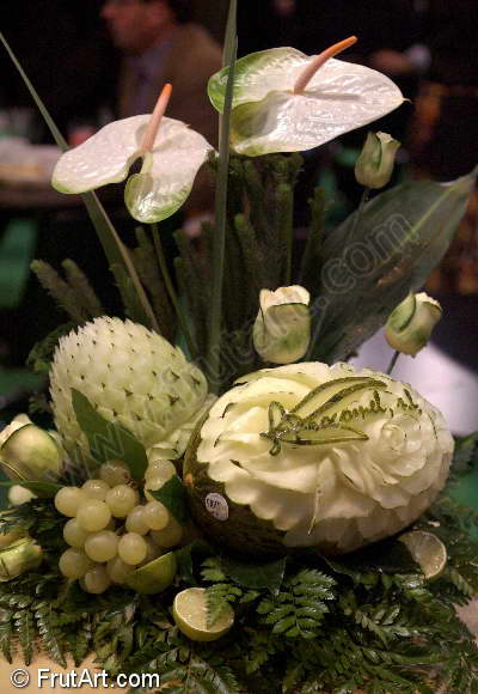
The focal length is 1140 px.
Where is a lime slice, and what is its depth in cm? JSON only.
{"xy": [198, 616], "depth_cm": 94.8}
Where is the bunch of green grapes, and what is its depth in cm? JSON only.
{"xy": [115, 525], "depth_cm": 101.8}
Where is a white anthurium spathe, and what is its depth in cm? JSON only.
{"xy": [300, 99], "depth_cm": 103.2}
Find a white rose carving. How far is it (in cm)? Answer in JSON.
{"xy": [329, 470], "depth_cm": 92.9}
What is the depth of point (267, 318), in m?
1.031
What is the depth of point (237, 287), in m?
1.173
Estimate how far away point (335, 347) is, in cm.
117.2
